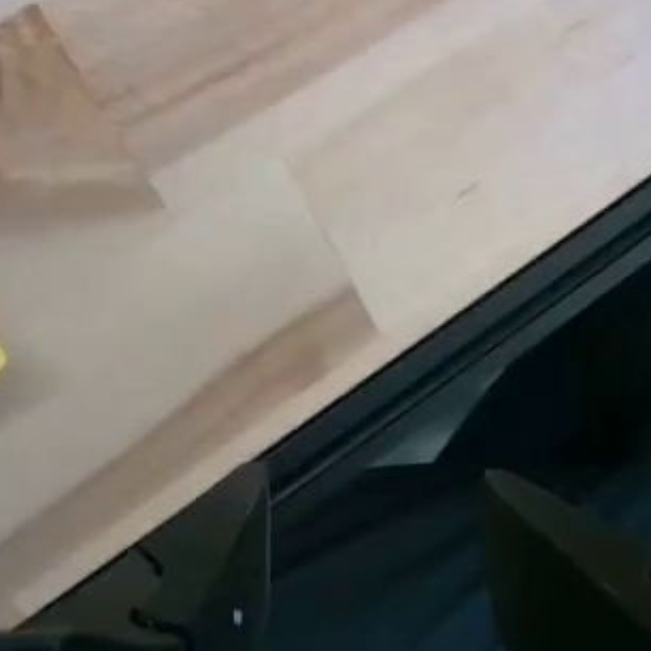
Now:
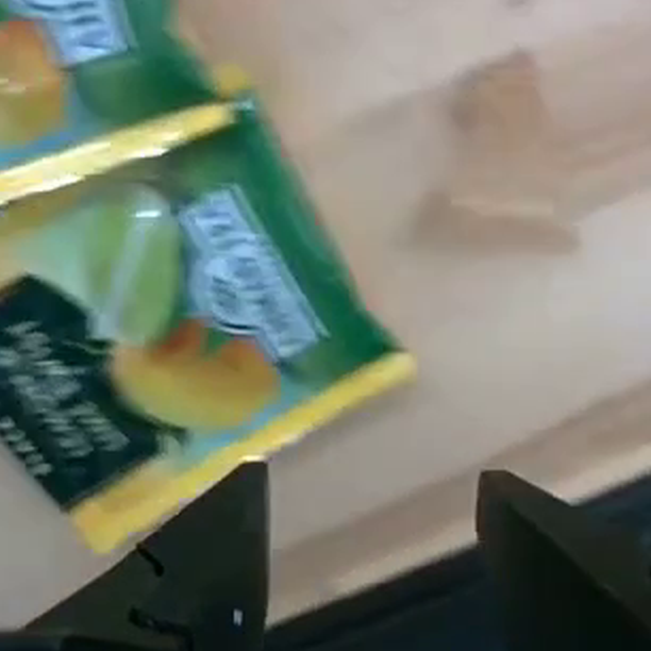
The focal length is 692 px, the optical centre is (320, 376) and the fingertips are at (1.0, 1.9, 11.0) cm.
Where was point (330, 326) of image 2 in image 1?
out of view
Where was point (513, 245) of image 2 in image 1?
[92, 212]
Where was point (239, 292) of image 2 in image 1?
out of view
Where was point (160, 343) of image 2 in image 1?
out of view
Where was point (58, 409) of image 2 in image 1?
out of view
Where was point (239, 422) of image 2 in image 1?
out of view
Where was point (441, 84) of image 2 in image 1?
out of view
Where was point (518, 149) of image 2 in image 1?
[60, 111]
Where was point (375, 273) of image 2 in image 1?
out of view
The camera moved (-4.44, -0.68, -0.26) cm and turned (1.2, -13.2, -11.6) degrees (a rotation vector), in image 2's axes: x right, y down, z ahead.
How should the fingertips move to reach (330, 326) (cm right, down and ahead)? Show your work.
Match in image 1: out of view, so can't triangulate
Estimated depth ≈ 13.6 cm
Right of the camera = (x - centre x) · depth / focal length = (330 - 320) · 13.6 / 692 = 0.2 cm
Down from the camera = (y - centre y) · depth / focal length = (326 - 376) · 13.6 / 692 = -1.0 cm
From the fingertips = (right, down, depth) - fingertips = (0.2, -1.0, 13.6) - (1.0, 1.9, 11.0) = (-0.8, -2.9, 2.6) cm
Between the fingers? no
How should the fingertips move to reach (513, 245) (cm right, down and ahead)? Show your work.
Match in image 1: (92, 212)
Lens distortion: small
With the camera's turn undone = (92, 212) rotated by (-1.2, 13.2, 11.6) degrees = (293, 209)
Parallax in x = 293 - 513 = -220 px
Pixels from centre = 293 - 320 = -27 px
Depth = (focal length · move right - pixels from centre · move ahead) / parallax = (692 · (-4.44) - (-27) · (-0.26)) / (-220) = (-3072.48 - 7.02) / (-220) = -3079.5 / (-220) = 14.0 cm
Right of the camera = (x - centre x) · depth / focal length = (513 - 320) · 14.0 / 692 = 3.9 cm
Down from the camera = (y - centre y) · depth / focal length = (245 - 376) · 14.0 / 692 = -2.7 cm
From the fingertips = (right, down, depth) - fingertips = (3.9, -2.7, 14.0) - (1.0, 1.9, 11.0) = (2.9, -4.6, 3.0) cm
Between the fingers? no
